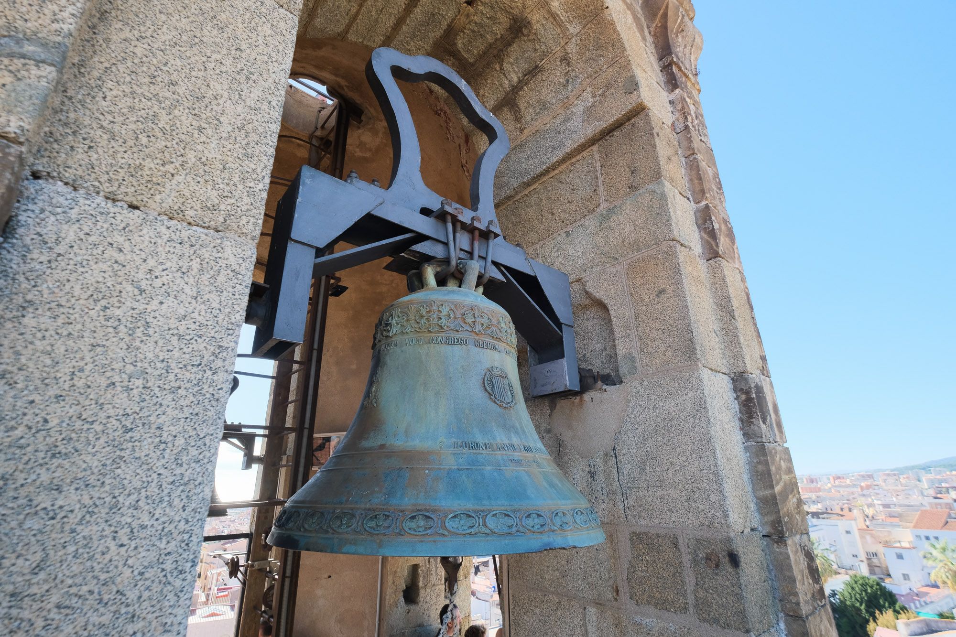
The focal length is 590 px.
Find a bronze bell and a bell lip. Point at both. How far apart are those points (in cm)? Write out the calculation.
Bronze bell: at (440, 445), depth ≈ 177.9 cm
Bell lip: at (435, 544), depth ≈ 151.1 cm
Offset in the image plane ≈ 19.8 cm
Depth offset = 177.9 − 151.1 = 26.8 cm
Total distance = √(offset in the image plane² + depth offset²) = √(19.8² + 26.8²) = 33.3 cm
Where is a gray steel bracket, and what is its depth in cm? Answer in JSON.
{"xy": [410, 232], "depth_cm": 213.8}
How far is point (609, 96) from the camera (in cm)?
301.9
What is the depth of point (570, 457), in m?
2.671
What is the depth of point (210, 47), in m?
1.568
